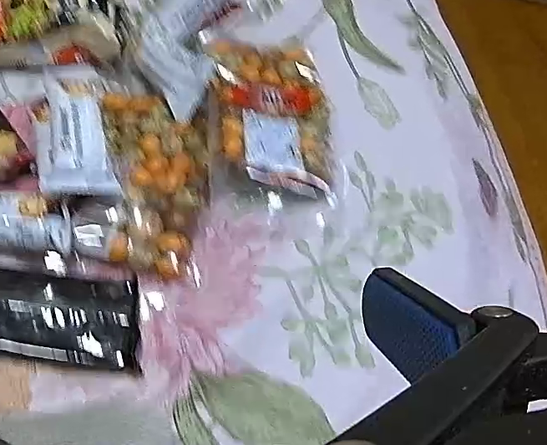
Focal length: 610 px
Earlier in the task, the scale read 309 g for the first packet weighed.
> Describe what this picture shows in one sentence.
Several snack packets, some clear with orange and greenish-brown pieces inside and one black, lie on a floral tablecloth with a dark gripper at the lower right.
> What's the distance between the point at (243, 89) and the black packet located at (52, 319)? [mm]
Estimated: 208 mm.
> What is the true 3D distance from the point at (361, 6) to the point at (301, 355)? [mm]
361 mm or so.
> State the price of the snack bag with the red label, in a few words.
Can't tell from the photo.
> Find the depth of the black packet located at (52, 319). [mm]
328 mm, roughly.
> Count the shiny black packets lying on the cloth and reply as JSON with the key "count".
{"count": 1}
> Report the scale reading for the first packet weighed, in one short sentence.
The scale read 309 g for the first packet.
